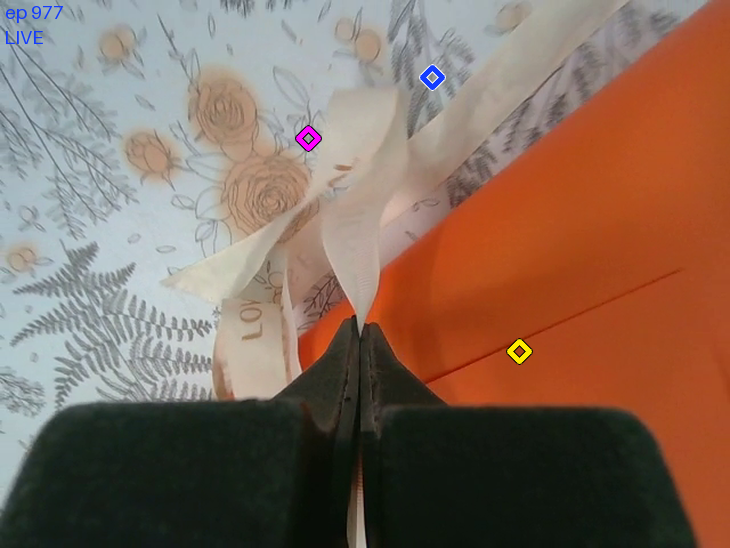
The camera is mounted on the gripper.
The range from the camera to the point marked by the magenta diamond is 19.8 centimetres.
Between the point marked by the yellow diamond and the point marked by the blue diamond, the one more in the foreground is the point marked by the yellow diamond.
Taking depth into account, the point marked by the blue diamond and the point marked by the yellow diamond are 12.0 centimetres apart.
